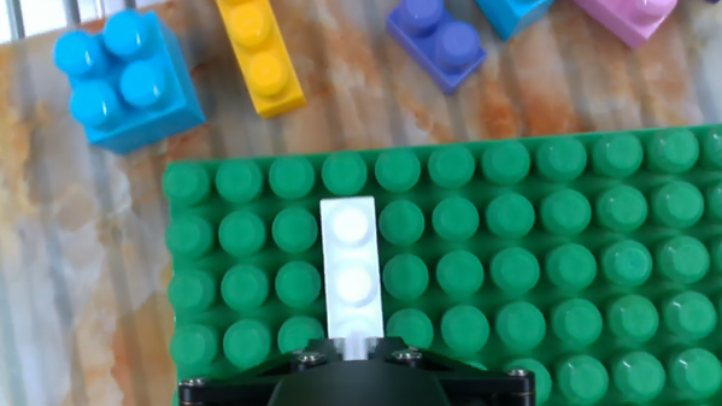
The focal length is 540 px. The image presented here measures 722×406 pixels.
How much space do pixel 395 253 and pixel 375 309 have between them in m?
0.038

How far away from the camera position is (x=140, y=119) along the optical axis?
32.7 centimetres

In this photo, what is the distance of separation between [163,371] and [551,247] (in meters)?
0.256

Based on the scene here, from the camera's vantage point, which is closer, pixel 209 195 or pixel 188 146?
pixel 209 195

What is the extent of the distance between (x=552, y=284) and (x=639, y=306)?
4.7 cm

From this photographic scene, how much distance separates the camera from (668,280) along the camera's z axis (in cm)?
31.6

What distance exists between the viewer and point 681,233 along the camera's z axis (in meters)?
0.321

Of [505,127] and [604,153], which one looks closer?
[604,153]

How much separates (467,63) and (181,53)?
0.187m

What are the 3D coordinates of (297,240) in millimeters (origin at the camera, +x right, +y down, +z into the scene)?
(-38, 22, 320)

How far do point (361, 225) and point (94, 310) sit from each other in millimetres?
191

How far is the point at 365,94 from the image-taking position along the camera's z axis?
0.364 meters

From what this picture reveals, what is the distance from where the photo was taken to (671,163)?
0.311 meters

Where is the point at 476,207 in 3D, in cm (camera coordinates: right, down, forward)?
(7.0, 0.3, 32.8)

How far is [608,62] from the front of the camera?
14.16 inches

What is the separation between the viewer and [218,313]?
1.071 ft

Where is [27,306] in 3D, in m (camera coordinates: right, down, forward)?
(-0.220, 0.068, 0.359)

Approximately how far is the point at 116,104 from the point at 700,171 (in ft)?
1.129

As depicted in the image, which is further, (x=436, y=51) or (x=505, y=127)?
(x=505, y=127)

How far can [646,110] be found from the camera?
0.356 m

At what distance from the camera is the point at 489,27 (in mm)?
365
